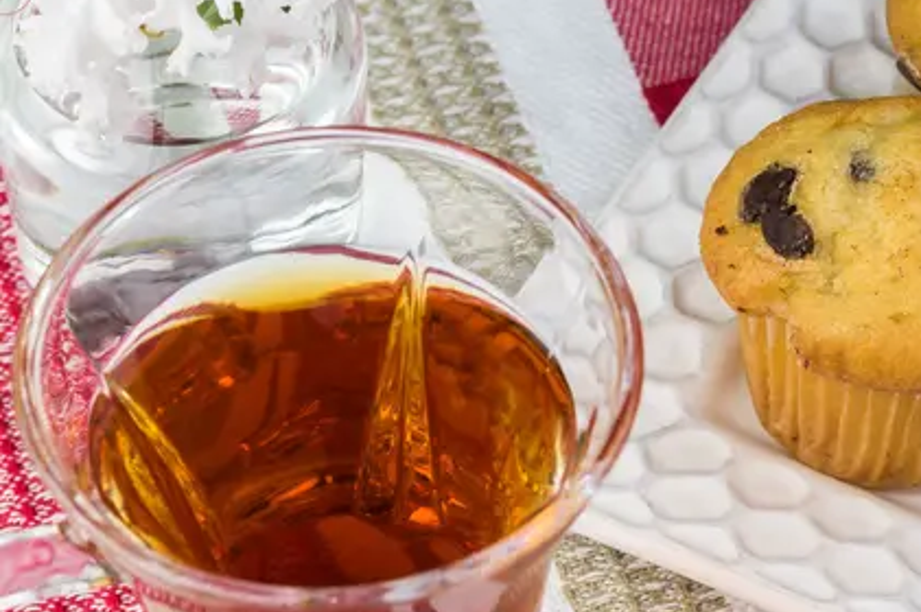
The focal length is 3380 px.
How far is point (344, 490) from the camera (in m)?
0.423
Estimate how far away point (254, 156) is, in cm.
41.5
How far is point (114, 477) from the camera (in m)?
0.404
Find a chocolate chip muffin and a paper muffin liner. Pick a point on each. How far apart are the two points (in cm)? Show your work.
Chocolate chip muffin: at (891, 283), depth ~ 47.2 cm
Paper muffin liner: at (878, 416), depth ~ 48.4 cm
Difference in the image plane ~ 1.9 cm
Depth difference = 48.4 - 47.2 = 1.2 cm
Straight-line distance = sqrt(difference in the image plane**2 + depth difference**2) = sqrt(1.9**2 + 1.2**2) = 2.2 cm
